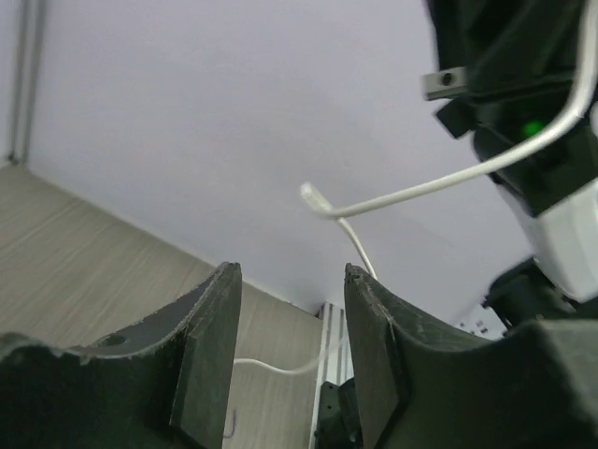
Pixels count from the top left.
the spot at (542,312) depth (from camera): 0.40 m
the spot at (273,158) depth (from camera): 0.69 m
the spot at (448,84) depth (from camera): 0.16 m
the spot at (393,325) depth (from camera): 0.08 m
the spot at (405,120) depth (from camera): 0.62 m
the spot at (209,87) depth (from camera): 0.64 m
